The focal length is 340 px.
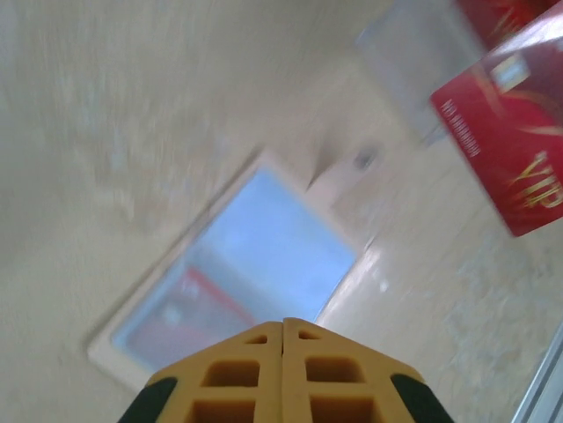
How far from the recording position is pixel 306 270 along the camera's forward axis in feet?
0.779

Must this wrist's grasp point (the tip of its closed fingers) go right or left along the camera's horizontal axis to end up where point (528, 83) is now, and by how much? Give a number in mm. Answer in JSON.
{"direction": "right", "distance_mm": 87}

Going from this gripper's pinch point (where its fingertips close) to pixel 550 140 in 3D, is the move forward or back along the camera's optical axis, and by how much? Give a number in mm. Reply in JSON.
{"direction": "forward", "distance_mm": 32}

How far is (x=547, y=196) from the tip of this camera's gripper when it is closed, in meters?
0.122

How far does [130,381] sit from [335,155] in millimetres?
200

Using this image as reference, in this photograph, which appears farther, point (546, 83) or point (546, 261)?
point (546, 261)

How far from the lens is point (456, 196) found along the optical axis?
29.7 centimetres

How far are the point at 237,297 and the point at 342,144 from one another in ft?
0.445

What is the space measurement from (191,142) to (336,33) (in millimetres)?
147

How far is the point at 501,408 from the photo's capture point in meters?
0.295

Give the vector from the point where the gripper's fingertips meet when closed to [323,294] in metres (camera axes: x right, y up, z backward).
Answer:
(0.031, -0.025, -0.147)

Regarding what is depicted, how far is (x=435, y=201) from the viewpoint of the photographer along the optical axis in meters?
0.288

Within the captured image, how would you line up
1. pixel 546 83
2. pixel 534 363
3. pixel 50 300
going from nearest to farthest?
pixel 546 83 < pixel 50 300 < pixel 534 363

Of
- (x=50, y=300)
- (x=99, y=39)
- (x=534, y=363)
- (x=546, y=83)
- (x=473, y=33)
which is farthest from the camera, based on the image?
(x=534, y=363)

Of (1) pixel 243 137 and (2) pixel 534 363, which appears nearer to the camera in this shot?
(1) pixel 243 137

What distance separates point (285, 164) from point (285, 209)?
0.032 meters

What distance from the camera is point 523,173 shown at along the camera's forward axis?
134 millimetres

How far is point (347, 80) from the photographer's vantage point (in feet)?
0.879

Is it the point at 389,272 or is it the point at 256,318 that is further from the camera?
the point at 389,272

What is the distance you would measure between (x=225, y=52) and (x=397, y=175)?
160 millimetres

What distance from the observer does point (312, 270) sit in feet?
0.784

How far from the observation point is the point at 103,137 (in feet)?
0.667

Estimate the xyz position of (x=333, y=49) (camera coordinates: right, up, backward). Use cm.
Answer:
(4.4, 12.4, -26.6)

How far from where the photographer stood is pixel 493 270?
30.5 cm

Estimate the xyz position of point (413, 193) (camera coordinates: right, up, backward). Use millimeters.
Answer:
(111, 13, -281)

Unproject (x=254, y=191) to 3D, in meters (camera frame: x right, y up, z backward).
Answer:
(-0.016, 0.012, -0.232)

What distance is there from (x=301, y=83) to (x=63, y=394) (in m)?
0.245
